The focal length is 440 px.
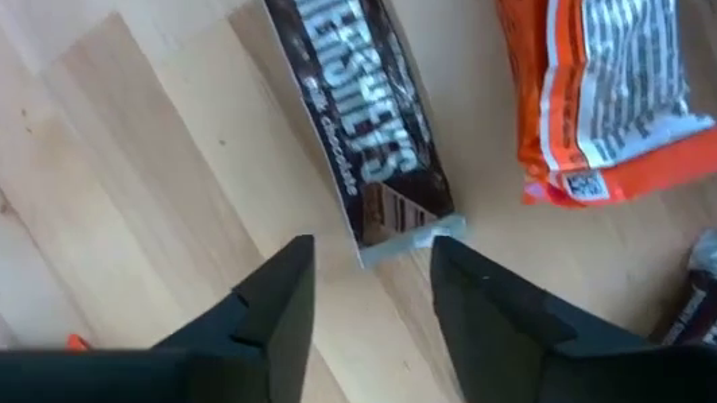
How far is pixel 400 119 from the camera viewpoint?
11.7 centimetres

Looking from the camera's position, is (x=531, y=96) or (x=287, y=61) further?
(x=287, y=61)

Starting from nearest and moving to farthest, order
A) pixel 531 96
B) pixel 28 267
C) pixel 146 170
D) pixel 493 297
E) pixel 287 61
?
pixel 493 297
pixel 531 96
pixel 287 61
pixel 146 170
pixel 28 267

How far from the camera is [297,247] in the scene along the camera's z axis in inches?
3.85

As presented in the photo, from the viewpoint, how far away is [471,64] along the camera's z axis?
0.110 meters

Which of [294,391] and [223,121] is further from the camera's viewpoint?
[223,121]

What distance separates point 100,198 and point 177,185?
33 millimetres

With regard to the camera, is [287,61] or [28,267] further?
[28,267]

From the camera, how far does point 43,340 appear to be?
0.185 metres

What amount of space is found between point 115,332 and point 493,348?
15.7cm

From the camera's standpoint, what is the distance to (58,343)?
0.183m

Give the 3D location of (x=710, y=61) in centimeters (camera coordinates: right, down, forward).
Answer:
(7.7, -3.1, 9.7)

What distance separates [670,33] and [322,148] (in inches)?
3.31

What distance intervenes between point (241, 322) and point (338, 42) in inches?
3.07

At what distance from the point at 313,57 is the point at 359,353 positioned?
0.315 ft

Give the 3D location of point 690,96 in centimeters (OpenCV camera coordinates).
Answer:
(7.5, -2.4, 10.0)

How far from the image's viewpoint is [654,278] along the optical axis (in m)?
0.118

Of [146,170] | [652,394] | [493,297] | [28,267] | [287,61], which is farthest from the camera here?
[28,267]

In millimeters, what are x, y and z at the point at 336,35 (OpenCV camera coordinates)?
(-6, -43, 113)

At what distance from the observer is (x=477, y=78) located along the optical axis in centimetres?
11.1

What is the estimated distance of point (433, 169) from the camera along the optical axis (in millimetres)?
120

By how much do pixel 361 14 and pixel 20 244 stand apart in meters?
0.161

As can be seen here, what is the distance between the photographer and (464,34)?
10.8cm
